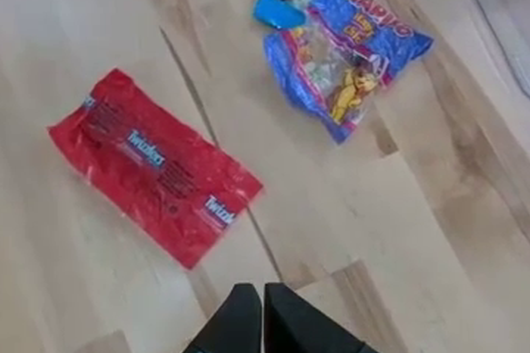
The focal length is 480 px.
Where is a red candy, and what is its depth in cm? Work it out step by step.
Position in the image: (175, 184)
Opposite edges: (86, 102), (226, 228)
Size in the image = sqrt((226 - 86)^2 + (228 - 102)^2) = 188 px
Physical size: about 10.8 cm
Distance = focal length * physical size / size in the image = 480 * 10.8 / 188 = 27.6 cm
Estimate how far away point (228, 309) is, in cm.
8.9
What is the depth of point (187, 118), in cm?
26.8
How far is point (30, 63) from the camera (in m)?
0.281
